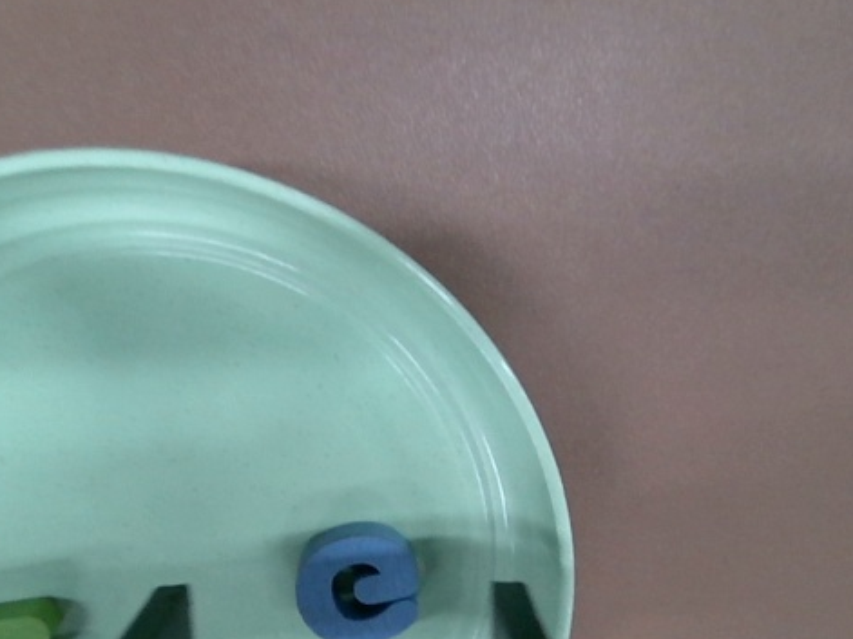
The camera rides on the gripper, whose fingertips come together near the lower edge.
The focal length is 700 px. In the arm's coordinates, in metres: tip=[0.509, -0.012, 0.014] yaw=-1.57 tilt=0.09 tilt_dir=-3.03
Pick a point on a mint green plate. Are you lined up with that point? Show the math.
Mint green plate: pixel (105, 375)
Spot straight below the gripper: (341, 592)
Error right in the image ≈ -0.055 m
Error up in the image ≈ 0.054 m
Image right, in the arm's axes = (cos(yaw), sin(yaw)) = (cos(-1.57), sin(-1.57)) = (0.001, -1.000)
Image up, in the arm's axes = (-sin(yaw), cos(yaw)) = (1.000, 0.001)
Move = error right × image right + error up × image up = -0.055 × (0.001, -1.000) + 0.054 × (1.000, 0.001) = (0.054, 0.055) m
New position = tip + move = (0.509, -0.012) + (0.054, 0.055) = (0.563, 0.043) m
Distance to move = √(0.054² + 0.055²) = 0.077 m
Lined up (within 0.02 m)? 0.077 ≥ 0.02, so no
